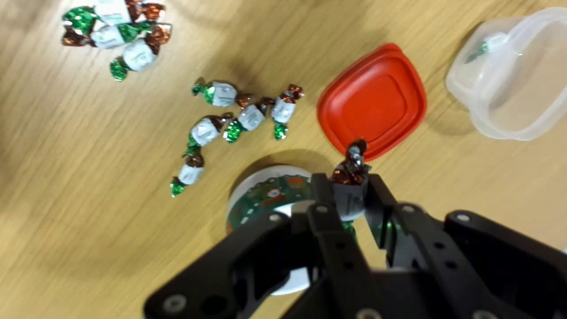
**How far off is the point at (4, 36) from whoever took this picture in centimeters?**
That's 23.6 cm.

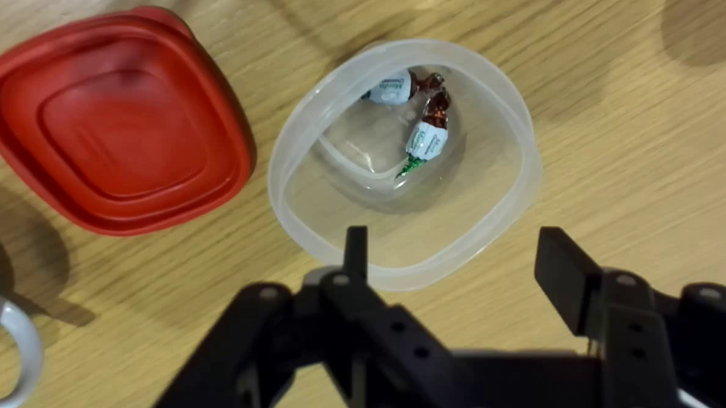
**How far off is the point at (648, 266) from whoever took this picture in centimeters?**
That's 39.9 cm.

